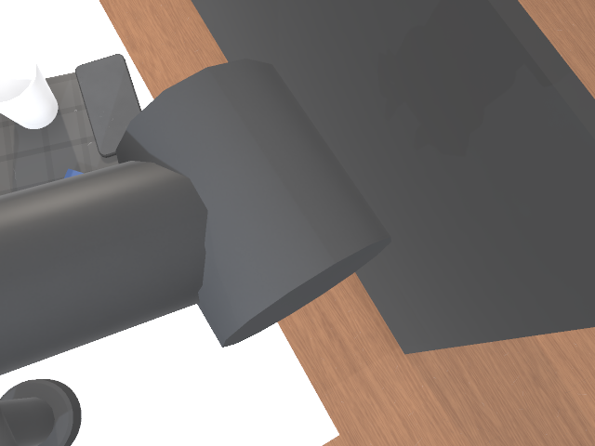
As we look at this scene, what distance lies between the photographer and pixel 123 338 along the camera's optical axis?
2.296 feet

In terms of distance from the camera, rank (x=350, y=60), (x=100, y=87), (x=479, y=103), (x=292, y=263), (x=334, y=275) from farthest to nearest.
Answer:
(x=100, y=87)
(x=350, y=60)
(x=479, y=103)
(x=334, y=275)
(x=292, y=263)

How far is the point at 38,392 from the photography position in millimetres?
648

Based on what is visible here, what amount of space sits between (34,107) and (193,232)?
25.37 inches

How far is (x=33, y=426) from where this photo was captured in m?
0.589

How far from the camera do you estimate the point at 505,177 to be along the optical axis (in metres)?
0.523

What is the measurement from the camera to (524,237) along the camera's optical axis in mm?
546

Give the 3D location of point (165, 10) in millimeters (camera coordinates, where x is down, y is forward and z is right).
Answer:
(-622, 1598, -388)

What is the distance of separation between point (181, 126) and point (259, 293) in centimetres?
6.1

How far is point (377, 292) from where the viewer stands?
50.25 inches

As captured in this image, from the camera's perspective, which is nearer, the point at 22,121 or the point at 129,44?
the point at 22,121

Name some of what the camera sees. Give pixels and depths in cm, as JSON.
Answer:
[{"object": "cup", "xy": [16, 80], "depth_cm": 75.6}]

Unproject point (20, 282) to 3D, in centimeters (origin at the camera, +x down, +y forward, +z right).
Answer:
(1.7, 15.9, -8.1)

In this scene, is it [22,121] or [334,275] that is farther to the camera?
[22,121]

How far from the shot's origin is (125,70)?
2.594ft

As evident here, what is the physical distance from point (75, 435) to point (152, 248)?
0.592m

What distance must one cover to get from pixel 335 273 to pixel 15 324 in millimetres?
103

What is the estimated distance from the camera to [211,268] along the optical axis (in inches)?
6.99
